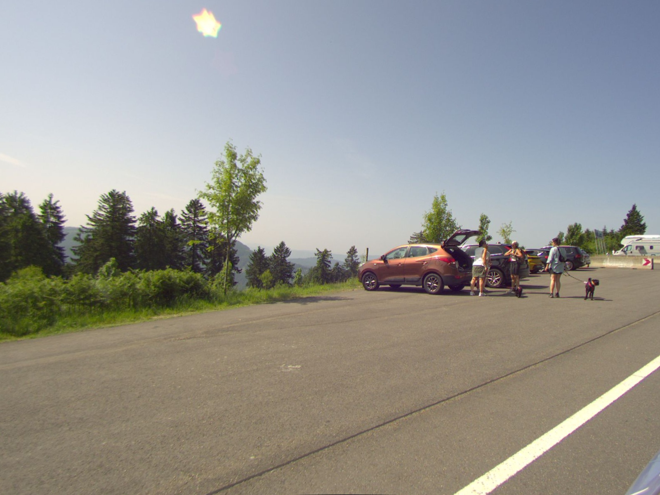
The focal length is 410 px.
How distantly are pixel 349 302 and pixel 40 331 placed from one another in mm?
6919

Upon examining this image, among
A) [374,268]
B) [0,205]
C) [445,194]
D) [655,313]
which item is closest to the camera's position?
[655,313]

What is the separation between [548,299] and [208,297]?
9.81 meters

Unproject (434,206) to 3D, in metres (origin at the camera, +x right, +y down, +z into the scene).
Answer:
(6.76, -2.52, 26.06)

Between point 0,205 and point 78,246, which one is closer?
point 0,205

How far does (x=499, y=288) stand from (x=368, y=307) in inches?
263

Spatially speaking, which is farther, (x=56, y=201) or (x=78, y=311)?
(x=56, y=201)

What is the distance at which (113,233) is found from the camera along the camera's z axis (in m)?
81.7

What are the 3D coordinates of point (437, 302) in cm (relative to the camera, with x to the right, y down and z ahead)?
(294, 143, 1102)

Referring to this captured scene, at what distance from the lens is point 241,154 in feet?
41.9

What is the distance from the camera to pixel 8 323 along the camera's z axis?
8.51 meters

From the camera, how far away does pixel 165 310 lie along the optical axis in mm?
10685

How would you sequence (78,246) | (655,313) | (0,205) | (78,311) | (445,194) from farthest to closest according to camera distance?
(78,246)
(0,205)
(445,194)
(78,311)
(655,313)

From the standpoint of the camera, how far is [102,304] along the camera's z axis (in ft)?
33.1

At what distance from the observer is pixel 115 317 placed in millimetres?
9700

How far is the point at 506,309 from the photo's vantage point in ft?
31.5

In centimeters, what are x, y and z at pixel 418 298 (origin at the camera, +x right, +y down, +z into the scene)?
(264, 144, 1207)

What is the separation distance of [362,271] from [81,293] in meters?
8.85

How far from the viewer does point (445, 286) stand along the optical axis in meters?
13.0

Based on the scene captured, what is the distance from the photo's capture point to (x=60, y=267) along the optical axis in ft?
250

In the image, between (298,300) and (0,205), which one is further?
(0,205)

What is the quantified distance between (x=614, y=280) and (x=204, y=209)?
1686 centimetres

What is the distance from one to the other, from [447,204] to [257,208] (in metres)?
16.2
